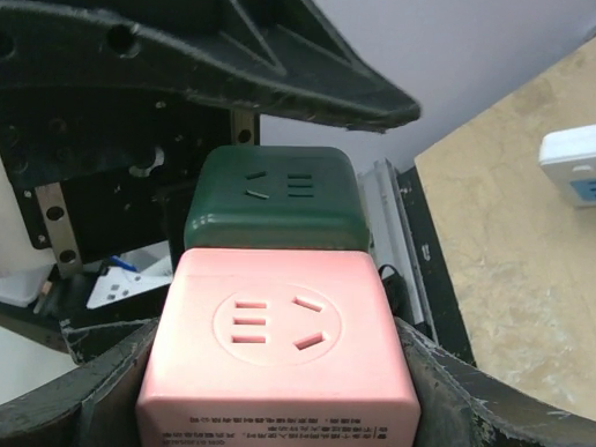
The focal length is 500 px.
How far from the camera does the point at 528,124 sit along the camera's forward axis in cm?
54.1

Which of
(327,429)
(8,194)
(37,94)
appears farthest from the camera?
(8,194)

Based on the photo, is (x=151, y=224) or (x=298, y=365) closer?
(x=298, y=365)

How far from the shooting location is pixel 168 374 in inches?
4.17

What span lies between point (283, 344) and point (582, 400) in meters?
0.339

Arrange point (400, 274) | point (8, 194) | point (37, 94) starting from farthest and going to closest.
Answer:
point (400, 274)
point (8, 194)
point (37, 94)

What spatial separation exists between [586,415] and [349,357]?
327 millimetres

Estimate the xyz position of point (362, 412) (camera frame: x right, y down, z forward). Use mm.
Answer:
(13, 40, 104)

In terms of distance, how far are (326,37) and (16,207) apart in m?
0.123

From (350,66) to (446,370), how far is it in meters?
0.089

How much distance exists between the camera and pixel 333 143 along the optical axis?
0.674 metres

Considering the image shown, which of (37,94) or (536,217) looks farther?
(536,217)

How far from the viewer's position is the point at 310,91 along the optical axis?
13.2 cm

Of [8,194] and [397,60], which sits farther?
[397,60]

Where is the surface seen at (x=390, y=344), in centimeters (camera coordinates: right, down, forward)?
(2.1, 2.8, 11.6)

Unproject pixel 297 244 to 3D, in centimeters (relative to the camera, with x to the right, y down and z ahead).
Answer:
(0.0, 0.6, 14.7)

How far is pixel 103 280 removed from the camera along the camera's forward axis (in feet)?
1.575

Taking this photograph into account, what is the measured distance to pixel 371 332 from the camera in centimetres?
11.8

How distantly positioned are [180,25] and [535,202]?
1.373 ft

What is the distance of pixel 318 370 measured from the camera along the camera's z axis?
4.24 inches

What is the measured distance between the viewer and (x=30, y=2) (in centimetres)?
13.4

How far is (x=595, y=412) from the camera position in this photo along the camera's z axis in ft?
1.149

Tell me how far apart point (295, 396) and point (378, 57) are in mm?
548
